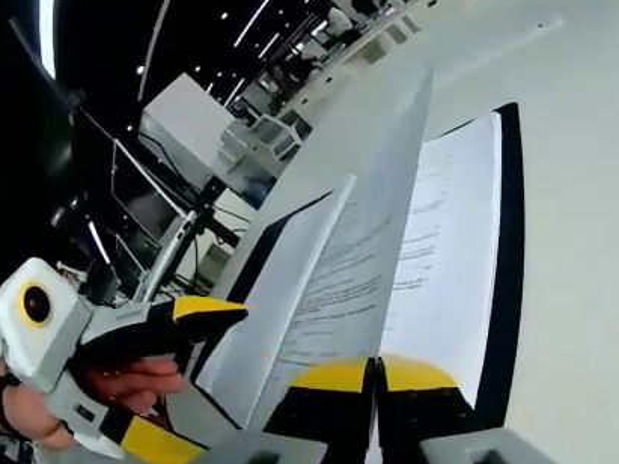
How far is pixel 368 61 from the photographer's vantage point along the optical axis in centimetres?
261.4

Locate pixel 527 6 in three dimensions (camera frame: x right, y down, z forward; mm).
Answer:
(334, -372, 327)

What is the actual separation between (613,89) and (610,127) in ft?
0.15

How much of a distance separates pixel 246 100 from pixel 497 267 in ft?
18.11

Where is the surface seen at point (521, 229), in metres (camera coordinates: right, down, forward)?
(0.117, 0.000, 0.149)

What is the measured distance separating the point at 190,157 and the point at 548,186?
459.7 cm

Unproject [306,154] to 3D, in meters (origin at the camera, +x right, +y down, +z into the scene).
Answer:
(-0.010, -0.191, 0.774)

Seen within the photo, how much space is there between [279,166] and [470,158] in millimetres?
3567

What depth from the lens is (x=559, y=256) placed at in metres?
0.12

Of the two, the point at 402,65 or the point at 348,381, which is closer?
the point at 348,381

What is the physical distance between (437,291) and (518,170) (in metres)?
0.10

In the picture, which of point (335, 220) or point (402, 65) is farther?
point (402, 65)

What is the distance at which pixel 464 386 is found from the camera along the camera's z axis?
120 millimetres

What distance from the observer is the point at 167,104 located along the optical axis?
4.20 m

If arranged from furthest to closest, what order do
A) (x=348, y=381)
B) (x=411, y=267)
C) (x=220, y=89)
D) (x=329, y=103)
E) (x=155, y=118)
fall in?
(x=220, y=89)
(x=155, y=118)
(x=329, y=103)
(x=411, y=267)
(x=348, y=381)

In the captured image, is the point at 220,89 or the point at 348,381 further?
the point at 220,89

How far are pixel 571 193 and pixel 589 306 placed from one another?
0.07 metres

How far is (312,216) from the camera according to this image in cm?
43.2

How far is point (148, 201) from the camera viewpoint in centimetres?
69.8

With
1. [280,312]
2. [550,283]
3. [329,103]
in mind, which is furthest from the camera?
[329,103]

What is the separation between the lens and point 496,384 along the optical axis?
0.11 m

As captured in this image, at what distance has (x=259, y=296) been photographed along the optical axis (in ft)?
1.34

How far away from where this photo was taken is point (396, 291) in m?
0.20
